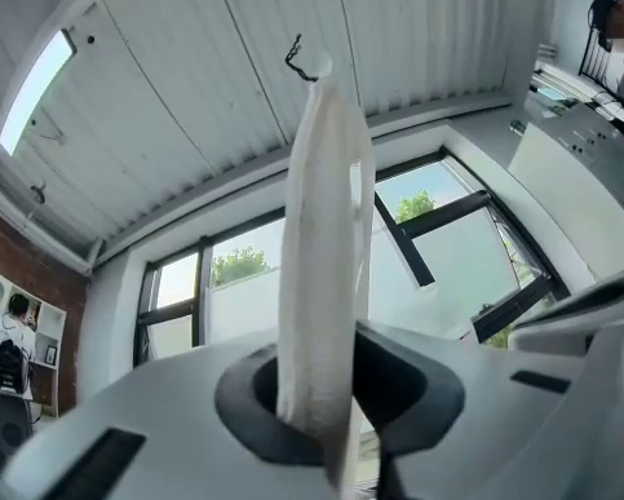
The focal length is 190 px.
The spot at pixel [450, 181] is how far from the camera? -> It's 1.49 m away.
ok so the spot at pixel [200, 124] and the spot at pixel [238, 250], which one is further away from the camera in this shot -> I think the spot at pixel [238, 250].
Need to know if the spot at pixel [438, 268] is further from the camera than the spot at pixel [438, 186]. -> No.
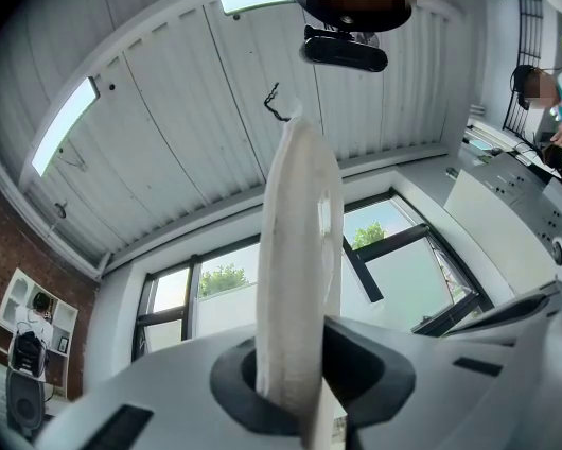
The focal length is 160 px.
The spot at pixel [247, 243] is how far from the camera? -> It's 1.87 m away.
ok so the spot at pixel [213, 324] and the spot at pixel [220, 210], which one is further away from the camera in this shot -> I think the spot at pixel [220, 210].
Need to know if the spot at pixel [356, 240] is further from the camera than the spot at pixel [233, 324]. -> Yes.
